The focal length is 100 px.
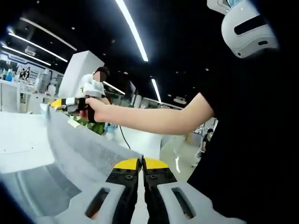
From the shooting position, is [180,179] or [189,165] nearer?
[180,179]

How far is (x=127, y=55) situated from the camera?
282.5 centimetres

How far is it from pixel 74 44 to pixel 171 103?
18.026 ft

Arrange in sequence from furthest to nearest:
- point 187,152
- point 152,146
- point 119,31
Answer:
1. point 187,152
2. point 119,31
3. point 152,146

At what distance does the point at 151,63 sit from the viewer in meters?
3.051

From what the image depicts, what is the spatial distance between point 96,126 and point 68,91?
9.606 ft

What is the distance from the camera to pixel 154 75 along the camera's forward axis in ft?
12.371

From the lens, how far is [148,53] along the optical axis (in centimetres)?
257.1

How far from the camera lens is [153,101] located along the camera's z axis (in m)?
5.610

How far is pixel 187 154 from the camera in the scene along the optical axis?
3.497m

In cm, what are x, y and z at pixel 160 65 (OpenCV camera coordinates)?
(55.9, -159.8, 305.0)

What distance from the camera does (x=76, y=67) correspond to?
253.5cm

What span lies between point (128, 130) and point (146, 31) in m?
2.196

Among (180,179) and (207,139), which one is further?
(207,139)

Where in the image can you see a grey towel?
(79, 147)

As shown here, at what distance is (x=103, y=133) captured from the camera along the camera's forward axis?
2.334 feet

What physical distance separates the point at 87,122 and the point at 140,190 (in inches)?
23.14

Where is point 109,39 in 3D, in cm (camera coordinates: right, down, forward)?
(-102.3, -214.2, 214.5)
